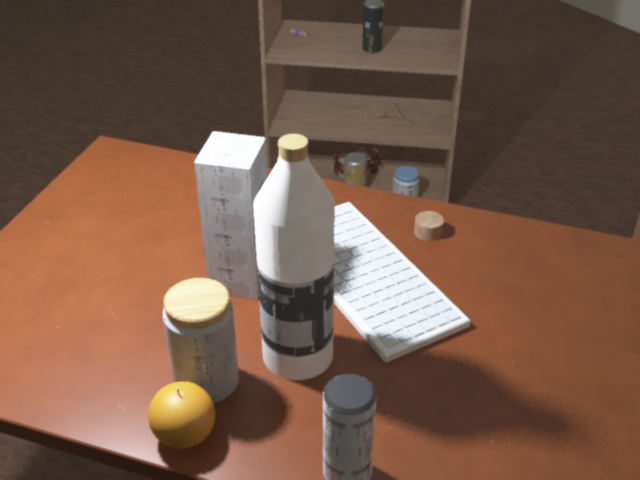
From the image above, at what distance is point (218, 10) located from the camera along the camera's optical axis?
3644mm

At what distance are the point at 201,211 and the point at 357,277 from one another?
9.29 inches

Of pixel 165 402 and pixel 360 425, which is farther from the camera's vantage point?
pixel 165 402

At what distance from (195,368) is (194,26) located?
9.081 ft

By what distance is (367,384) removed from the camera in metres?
0.862

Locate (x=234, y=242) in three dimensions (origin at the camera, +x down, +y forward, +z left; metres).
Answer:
(0.003, 1.105, 0.110)

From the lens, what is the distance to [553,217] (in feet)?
8.179

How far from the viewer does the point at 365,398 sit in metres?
0.847

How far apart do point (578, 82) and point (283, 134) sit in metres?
1.305

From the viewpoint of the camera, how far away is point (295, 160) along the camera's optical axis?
88.5 centimetres

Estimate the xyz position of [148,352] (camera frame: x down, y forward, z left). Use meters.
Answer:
(0.141, 1.082, 0.216)

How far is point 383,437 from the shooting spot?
977mm

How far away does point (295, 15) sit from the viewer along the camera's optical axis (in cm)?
360.3

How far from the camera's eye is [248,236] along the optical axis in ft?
3.589

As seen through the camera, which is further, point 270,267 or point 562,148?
point 562,148

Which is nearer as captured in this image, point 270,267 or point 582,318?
point 270,267

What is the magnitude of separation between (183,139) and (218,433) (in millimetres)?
1957
